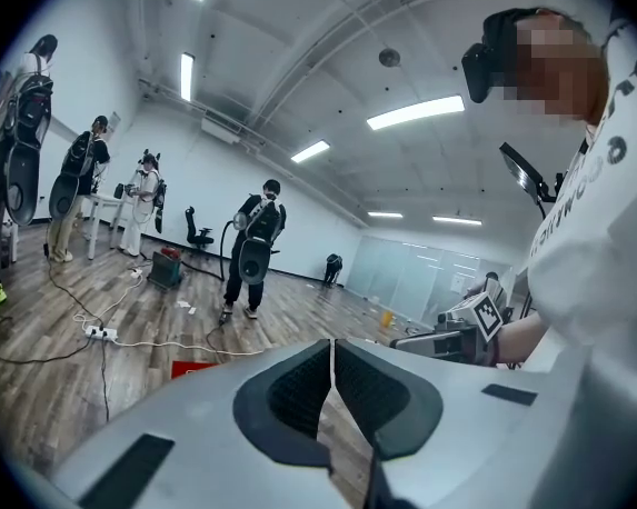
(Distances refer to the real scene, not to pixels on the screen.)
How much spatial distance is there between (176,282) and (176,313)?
0.731 meters

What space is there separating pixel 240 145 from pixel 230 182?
1034mm

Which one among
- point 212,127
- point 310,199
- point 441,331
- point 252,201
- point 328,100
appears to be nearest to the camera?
point 441,331

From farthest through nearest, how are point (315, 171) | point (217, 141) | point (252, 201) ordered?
point (315, 171) → point (217, 141) → point (252, 201)

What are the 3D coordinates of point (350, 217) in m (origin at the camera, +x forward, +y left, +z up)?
(5.812, -1.138, 1.331)

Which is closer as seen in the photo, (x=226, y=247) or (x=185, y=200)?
(x=185, y=200)

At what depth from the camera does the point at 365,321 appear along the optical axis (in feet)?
10.289

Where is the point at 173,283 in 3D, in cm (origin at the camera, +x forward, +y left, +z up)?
(171.4, 178.1, -35.6)

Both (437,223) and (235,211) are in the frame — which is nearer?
(235,211)

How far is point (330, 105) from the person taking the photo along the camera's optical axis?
8.223 feet

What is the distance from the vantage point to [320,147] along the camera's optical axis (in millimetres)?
2739

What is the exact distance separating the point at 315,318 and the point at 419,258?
396.4cm

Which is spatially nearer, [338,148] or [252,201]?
[252,201]

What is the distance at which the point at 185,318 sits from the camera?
1292 mm

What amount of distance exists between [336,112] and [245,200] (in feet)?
9.665

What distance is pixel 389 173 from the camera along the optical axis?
13.217 ft

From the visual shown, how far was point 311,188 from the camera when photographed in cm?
461.2

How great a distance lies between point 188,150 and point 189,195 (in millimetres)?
1063

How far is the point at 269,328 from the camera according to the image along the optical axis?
176.8 cm

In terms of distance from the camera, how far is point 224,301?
1973 millimetres

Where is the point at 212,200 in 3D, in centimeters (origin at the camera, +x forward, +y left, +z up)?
(362.7, 255.6, 129.6)

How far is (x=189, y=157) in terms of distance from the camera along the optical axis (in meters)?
3.075

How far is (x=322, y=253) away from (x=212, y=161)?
4.215 m
